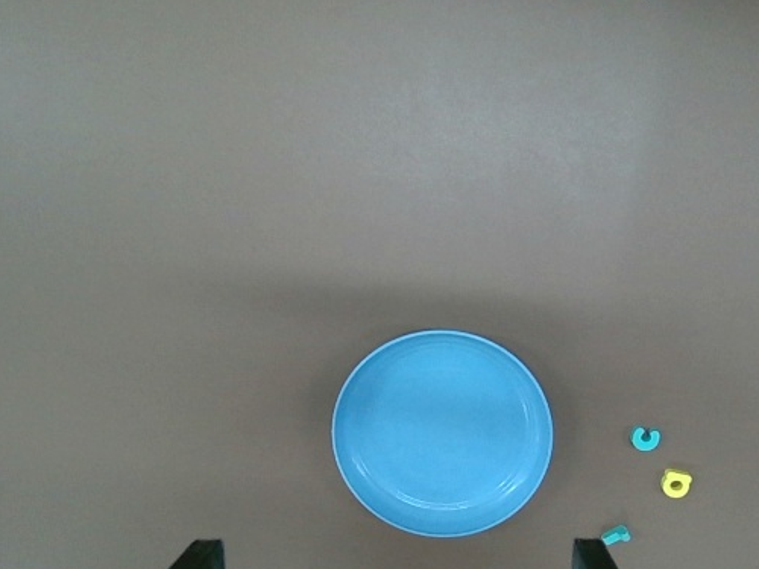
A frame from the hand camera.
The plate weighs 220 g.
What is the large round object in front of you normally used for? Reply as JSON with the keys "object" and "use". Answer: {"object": "plate", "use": "serving and holding food"}
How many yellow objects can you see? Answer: Just one
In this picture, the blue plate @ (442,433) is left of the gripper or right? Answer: Right.
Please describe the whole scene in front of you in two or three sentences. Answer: A round blue plate lies on a plain grey-brown surface. To its right are three small pieces, two of them turquoise and one yellow. Two dark gripper tips show at the bottom edge, and the rest of the surface is bare.
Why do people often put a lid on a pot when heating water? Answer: A lid traps heat and steam, so the water boils sooner and less energy is wasted.
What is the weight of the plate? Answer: 220 g
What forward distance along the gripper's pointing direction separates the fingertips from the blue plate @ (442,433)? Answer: Around 15.0 inches.
